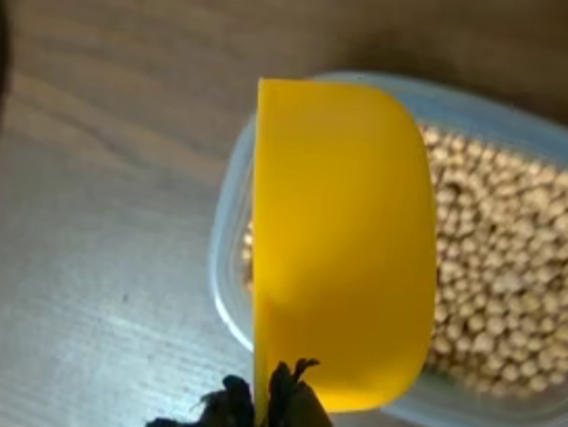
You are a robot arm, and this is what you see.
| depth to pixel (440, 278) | 28.4cm |
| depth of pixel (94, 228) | 35.0cm |
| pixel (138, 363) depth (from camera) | 35.8cm |
